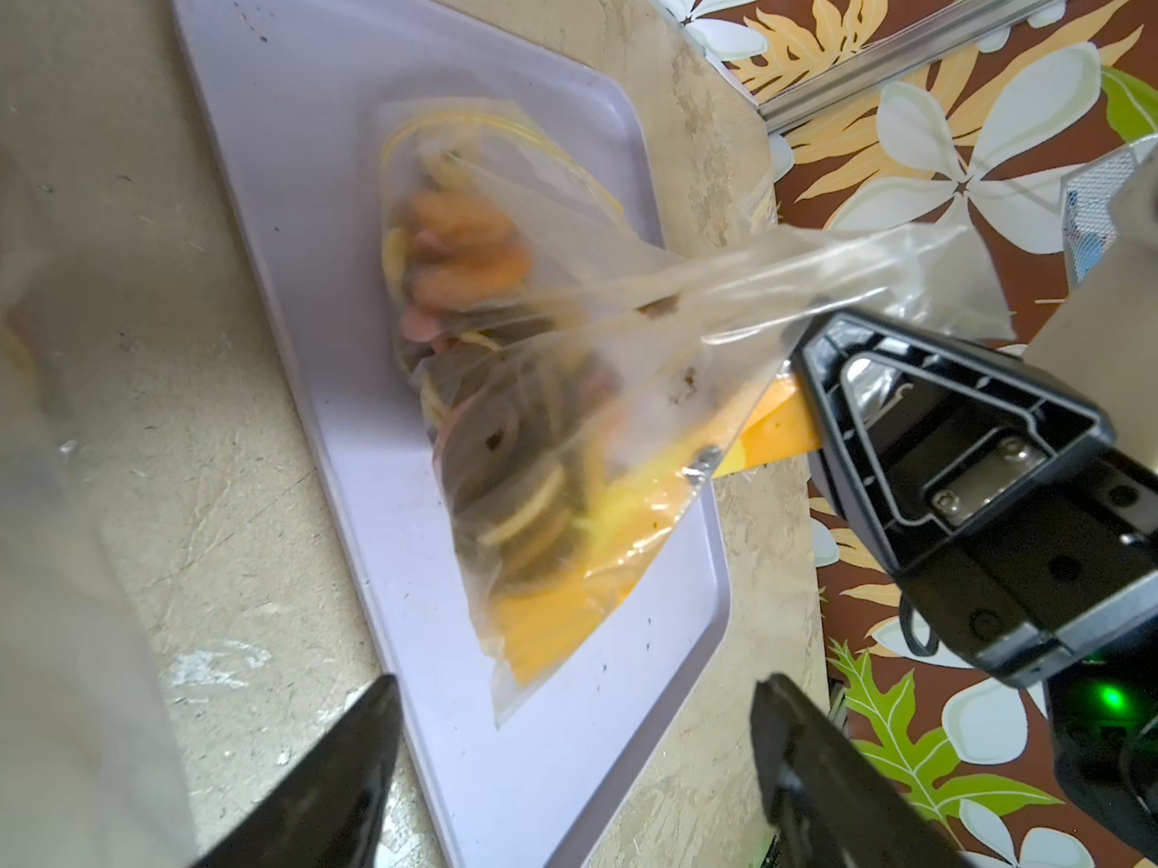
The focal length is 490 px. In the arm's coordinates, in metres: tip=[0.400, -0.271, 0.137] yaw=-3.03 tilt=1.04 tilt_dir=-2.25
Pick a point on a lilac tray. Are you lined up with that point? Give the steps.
Lilac tray: at (299, 67)
Going straight down, the gripper lands at: (320, 627)
Offset right in the picture ≈ -0.027 m
Offset up in the picture ≈ 0.186 m
Picture right, in the arm's axes = (cos(yaw), sin(yaw)) = (cos(-3.03), sin(-3.03)) = (-0.994, -0.111)
Picture up, in the arm's axes = (-sin(yaw), cos(yaw)) = (0.111, -0.994)
Move = offset right * picture right + offset up * picture up = -0.027 * (-0.994, -0.111) + 0.186 * (0.111, -0.994) = (0.047, -0.182) m
Target = tip + move = (0.400, -0.271) + (0.047, -0.182) = (0.447, -0.453) m
Length of the move = sqrt(0.047^2 + (-0.182)^2) = 0.188 m
Lined up (within 0.02 m)? 0.188 >= 0.02, so no
